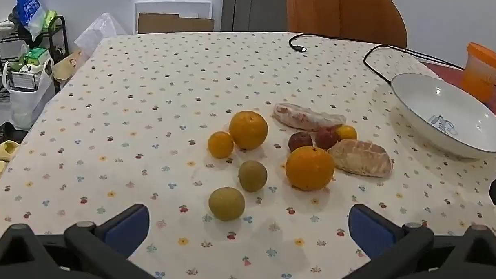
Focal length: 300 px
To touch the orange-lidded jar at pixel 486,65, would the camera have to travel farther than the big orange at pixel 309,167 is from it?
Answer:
yes
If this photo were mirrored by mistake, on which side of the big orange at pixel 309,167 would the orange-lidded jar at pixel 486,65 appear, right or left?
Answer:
left
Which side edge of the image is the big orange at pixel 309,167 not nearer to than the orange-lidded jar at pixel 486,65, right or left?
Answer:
right
